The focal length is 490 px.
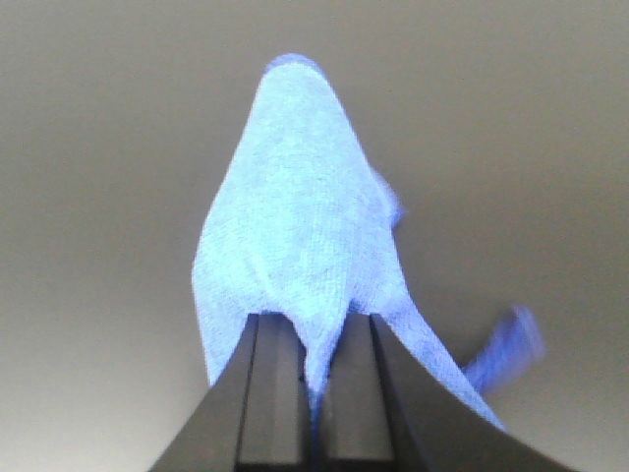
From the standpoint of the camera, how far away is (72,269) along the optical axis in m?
0.19

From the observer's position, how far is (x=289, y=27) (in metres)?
0.23

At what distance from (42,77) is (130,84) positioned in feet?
0.14

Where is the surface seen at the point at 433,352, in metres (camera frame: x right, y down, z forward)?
(0.036, 0.040, 0.148)

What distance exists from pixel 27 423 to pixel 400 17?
227mm

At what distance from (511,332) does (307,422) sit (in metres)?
0.11

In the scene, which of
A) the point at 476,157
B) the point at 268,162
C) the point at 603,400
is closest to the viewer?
the point at 268,162

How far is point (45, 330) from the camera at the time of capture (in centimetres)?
18.4

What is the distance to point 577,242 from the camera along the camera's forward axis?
0.613 ft

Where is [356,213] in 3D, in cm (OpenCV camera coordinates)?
(1.1, -0.2, 12.8)

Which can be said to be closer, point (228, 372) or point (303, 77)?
point (228, 372)

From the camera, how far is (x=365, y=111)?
0.21 m

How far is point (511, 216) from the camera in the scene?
19.2 centimetres

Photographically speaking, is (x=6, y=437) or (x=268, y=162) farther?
(x=6, y=437)

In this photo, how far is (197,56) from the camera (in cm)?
22.8

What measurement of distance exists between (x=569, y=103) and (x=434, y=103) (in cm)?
5.6

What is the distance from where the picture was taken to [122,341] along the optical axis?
0.593 ft

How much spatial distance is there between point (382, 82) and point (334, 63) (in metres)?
0.02

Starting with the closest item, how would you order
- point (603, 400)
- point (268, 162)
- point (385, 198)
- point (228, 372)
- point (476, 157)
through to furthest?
point (228, 372)
point (268, 162)
point (603, 400)
point (476, 157)
point (385, 198)

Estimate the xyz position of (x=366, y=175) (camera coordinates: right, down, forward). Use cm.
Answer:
(1.6, -1.4, 14.7)

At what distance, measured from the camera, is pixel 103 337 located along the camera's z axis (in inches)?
7.16

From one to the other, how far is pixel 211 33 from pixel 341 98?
0.07m
